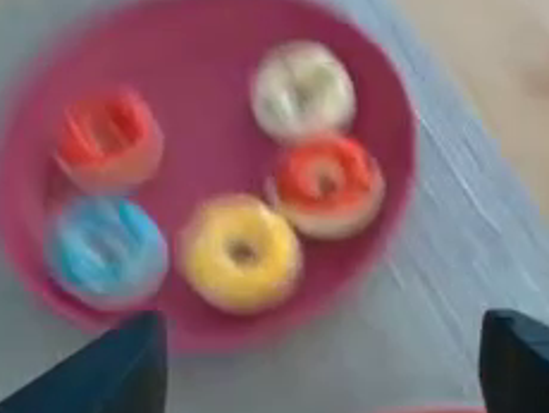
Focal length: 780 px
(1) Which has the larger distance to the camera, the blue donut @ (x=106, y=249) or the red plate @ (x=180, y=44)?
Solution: the red plate
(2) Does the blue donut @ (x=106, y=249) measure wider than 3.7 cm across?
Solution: yes
